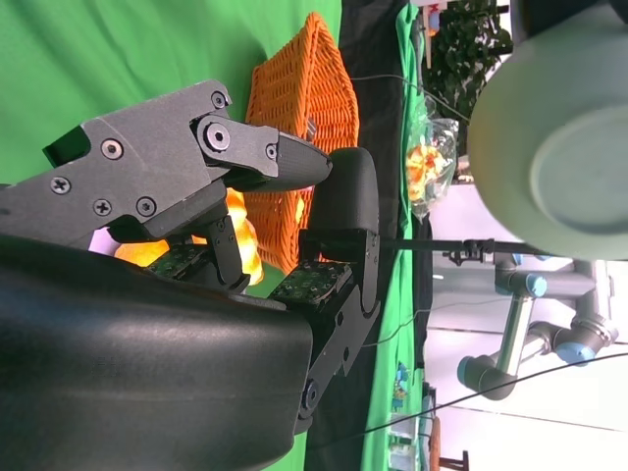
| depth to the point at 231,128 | 111 mm. |
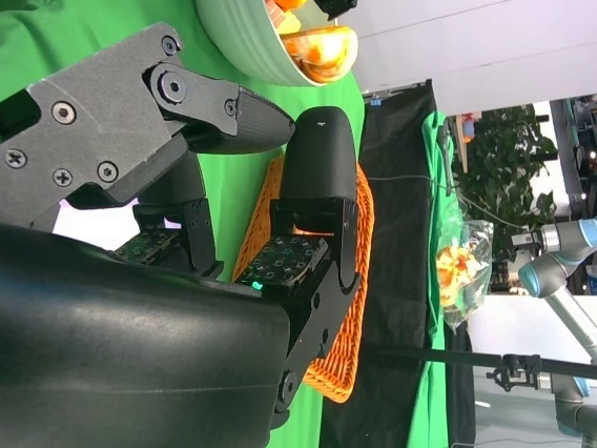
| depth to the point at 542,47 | 2220 mm. |
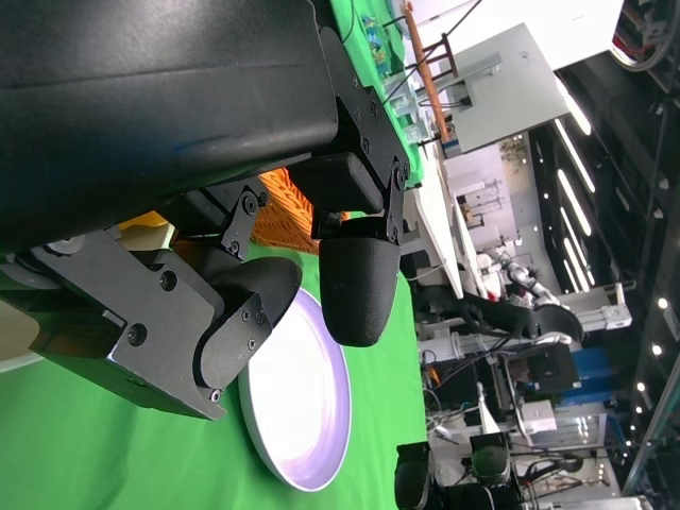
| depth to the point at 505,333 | 2140 mm. |
